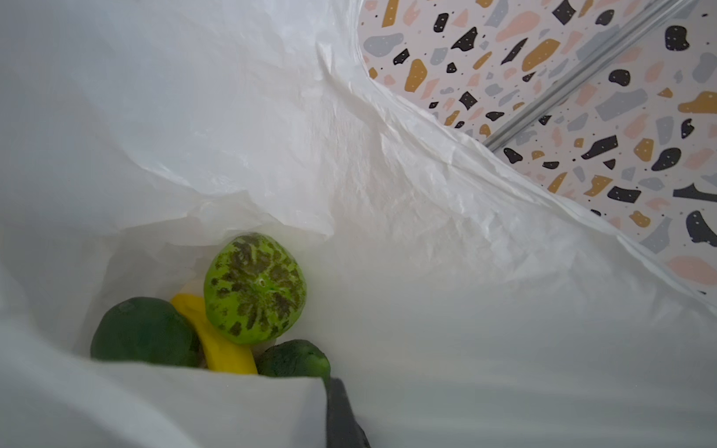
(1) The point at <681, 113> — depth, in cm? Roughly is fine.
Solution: Roughly 58 centimeters.
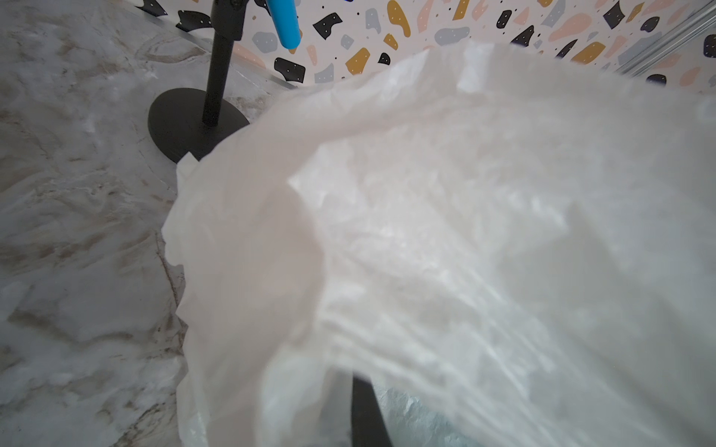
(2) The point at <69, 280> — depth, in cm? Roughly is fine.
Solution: Roughly 20 centimeters.
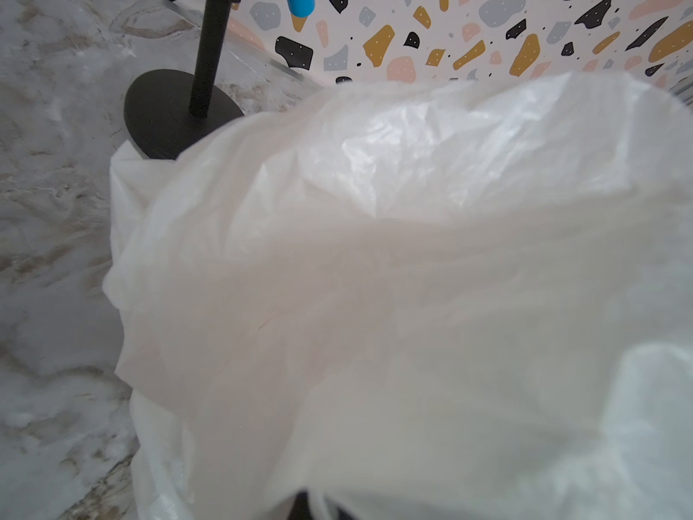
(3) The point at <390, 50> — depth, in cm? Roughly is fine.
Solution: Roughly 46 centimeters.
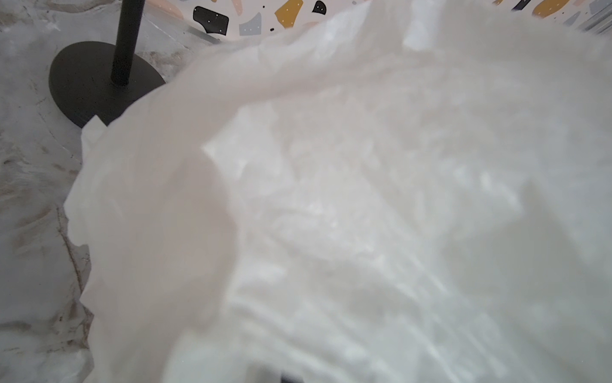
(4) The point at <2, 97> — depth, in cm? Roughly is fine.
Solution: Roughly 24 centimeters.
